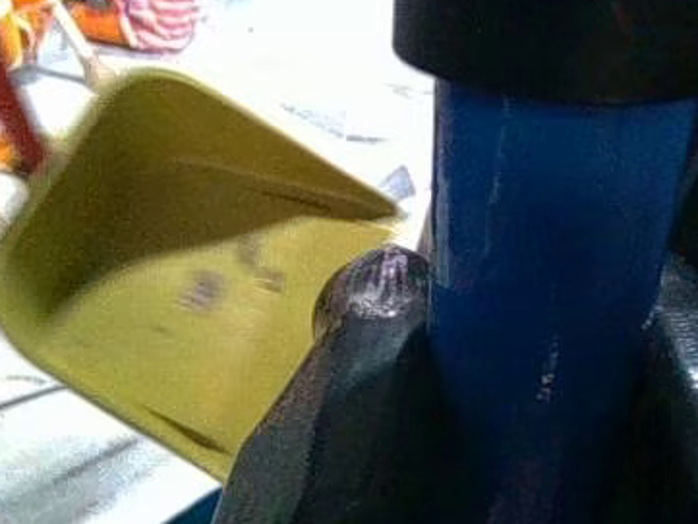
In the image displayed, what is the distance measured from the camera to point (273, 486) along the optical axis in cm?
6.3

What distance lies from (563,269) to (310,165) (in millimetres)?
581

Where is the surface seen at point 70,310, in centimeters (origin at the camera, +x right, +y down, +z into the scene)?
(-19.2, 3.3, 57.4)

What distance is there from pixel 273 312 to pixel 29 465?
0.532m

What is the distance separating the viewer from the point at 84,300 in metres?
0.580

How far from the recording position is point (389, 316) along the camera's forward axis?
2.99 inches

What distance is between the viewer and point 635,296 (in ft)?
0.205

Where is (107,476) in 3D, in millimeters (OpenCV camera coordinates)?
(-286, 256, 986)

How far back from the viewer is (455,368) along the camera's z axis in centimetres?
6.9

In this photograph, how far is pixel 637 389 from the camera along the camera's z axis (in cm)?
6.8

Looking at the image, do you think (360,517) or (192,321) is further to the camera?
(192,321)

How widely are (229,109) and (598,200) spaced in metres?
0.562

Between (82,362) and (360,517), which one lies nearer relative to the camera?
(360,517)

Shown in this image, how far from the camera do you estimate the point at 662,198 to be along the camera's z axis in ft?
0.195

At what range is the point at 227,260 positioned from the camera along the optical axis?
61.8cm

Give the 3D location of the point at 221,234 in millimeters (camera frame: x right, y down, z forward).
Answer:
(-97, -22, 627)

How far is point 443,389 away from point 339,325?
1.2 centimetres

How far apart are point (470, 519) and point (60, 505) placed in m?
0.970

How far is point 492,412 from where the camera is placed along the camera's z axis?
6.8 cm

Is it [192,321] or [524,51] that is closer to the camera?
[524,51]
